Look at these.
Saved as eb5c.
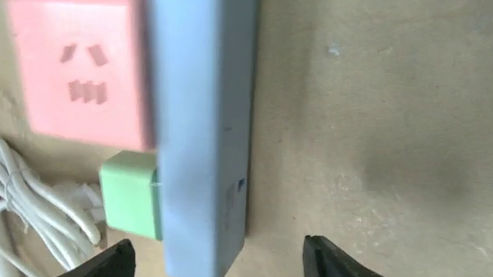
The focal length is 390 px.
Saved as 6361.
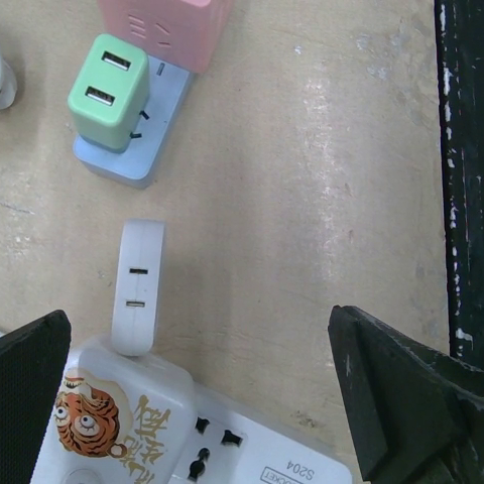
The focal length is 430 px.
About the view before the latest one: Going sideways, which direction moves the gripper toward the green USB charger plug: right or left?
left
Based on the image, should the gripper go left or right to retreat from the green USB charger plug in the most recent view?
right
